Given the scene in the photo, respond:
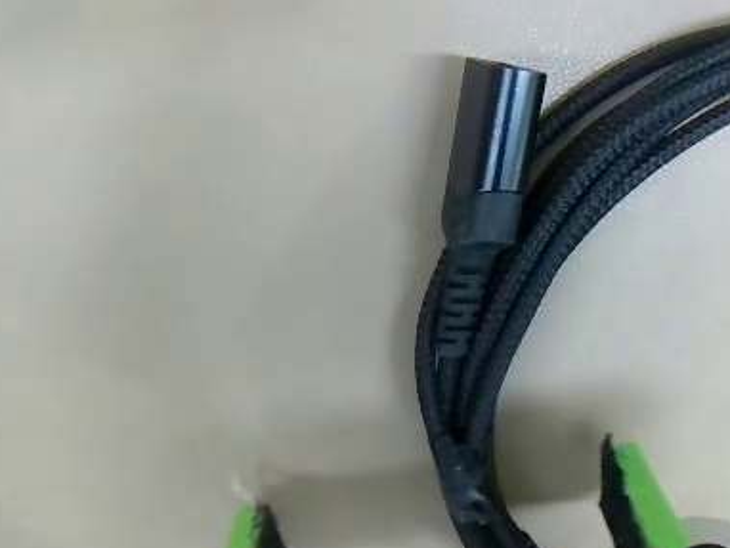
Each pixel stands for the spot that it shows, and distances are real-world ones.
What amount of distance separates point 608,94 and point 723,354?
0.07m

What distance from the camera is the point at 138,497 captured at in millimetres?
151

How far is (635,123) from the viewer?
4.41 inches

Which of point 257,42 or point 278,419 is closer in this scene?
point 257,42

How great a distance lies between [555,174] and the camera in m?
0.12

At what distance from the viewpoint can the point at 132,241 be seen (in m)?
0.13

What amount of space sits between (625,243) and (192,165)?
0.09 m

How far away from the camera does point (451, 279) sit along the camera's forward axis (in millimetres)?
122

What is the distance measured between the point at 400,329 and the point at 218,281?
0.121ft

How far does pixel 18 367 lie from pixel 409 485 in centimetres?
9.1

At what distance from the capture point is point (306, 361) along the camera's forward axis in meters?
0.14

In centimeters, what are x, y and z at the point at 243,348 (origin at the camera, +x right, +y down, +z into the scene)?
(-2.5, 1.5, 13.8)

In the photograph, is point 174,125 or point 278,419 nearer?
point 174,125

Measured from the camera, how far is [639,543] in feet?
0.36

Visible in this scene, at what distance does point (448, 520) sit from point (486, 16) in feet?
0.36

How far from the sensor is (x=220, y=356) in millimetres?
139

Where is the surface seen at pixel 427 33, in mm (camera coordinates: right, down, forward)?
(10, -43, 119)

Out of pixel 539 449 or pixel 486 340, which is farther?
pixel 539 449

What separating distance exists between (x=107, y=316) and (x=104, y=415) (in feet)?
0.08

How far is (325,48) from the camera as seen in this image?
0.12 metres

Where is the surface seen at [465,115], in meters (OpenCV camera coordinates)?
(0.017, -0.027, 0.115)
